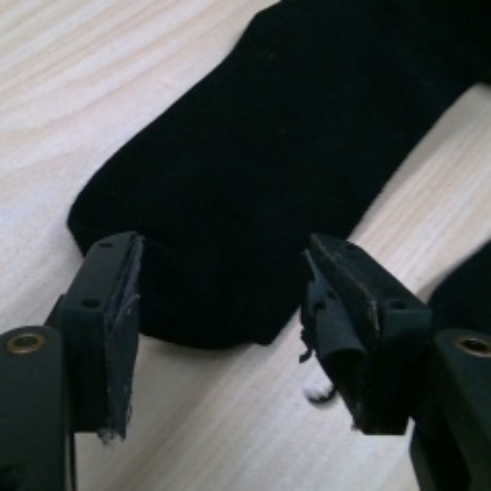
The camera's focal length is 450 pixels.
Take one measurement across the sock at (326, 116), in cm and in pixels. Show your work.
True size ≈ 7.6 cm
Edge pixels: (247, 29), (384, 180)
Size in pixels = sqrt((384 - 247)^2 + (180 - 29)^2) = 204 px
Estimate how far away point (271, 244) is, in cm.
13.2
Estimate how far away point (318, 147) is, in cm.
15.5
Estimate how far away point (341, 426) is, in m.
0.129
